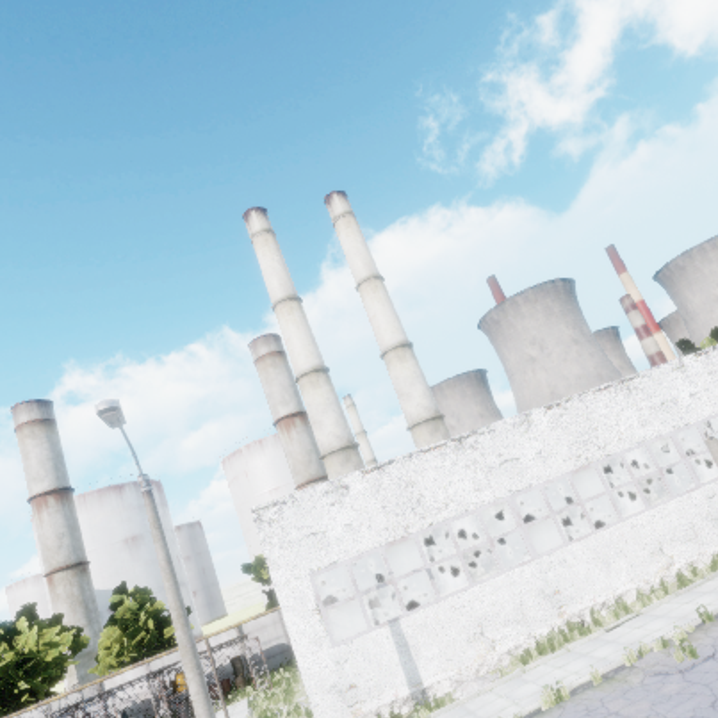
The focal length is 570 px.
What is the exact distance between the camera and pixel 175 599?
532 inches

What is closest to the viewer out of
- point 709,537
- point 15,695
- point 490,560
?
point 709,537

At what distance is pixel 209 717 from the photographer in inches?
500

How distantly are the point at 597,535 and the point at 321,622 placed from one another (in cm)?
1087

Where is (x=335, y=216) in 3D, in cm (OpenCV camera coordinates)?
(-180, -1171, 4812)

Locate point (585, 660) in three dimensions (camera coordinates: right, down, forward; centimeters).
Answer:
(680, 906, 1645)

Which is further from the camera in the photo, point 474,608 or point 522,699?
point 474,608

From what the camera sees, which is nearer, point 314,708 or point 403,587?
point 314,708

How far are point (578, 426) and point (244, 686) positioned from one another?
2555 centimetres

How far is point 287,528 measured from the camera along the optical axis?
64.9 ft

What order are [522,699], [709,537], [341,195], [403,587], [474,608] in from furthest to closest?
1. [341,195]
2. [403,587]
3. [709,537]
4. [474,608]
5. [522,699]

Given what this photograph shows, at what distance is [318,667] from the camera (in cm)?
1832

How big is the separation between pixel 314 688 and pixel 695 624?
1174 cm

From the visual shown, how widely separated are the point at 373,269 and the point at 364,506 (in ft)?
94.4

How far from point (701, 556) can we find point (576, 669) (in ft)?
29.6

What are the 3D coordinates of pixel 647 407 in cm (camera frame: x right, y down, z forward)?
(1226, 210, 2354)

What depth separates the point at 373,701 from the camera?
59.5ft

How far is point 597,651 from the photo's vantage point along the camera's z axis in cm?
1678

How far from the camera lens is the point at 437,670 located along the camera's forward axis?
1874 cm

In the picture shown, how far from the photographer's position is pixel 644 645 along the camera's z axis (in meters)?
15.0

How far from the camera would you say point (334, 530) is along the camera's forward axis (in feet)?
65.5

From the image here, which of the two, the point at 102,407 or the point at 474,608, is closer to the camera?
the point at 102,407

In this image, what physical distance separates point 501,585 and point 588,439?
6.94 m
